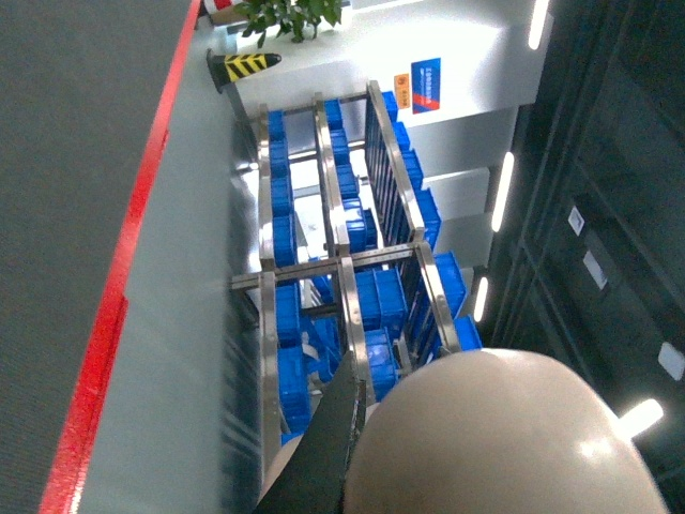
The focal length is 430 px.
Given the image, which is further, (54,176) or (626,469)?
(54,176)

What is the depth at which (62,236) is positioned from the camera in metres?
0.314

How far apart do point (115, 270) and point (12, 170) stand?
118mm

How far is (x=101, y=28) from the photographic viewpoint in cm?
42.6

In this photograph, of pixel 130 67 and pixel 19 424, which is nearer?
pixel 19 424

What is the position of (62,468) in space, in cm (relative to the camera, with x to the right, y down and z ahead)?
(-19.0, 13.4, 27.9)

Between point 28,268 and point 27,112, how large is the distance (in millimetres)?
114

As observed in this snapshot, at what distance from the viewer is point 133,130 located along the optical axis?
0.457m

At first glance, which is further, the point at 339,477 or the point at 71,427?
the point at 71,427

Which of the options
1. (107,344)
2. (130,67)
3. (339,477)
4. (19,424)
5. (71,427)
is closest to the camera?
(339,477)

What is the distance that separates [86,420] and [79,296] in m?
0.091

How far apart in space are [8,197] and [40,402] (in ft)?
0.428

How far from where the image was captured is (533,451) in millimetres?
73

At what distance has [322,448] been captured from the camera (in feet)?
0.248

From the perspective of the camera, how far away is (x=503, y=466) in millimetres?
71

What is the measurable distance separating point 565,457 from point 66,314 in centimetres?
33.2

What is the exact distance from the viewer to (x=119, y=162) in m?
0.416

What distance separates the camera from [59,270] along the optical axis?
11.94 inches

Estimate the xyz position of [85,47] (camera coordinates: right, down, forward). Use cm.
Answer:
(-24.4, -19.9, 39.1)

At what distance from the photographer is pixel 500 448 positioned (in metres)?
0.073

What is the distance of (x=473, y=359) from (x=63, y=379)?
0.302m

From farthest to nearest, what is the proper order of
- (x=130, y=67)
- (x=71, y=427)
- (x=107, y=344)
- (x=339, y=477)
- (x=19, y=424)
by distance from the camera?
1. (x=130, y=67)
2. (x=107, y=344)
3. (x=71, y=427)
4. (x=19, y=424)
5. (x=339, y=477)

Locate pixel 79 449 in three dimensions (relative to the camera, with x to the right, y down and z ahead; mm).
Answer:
(-190, 129, 297)
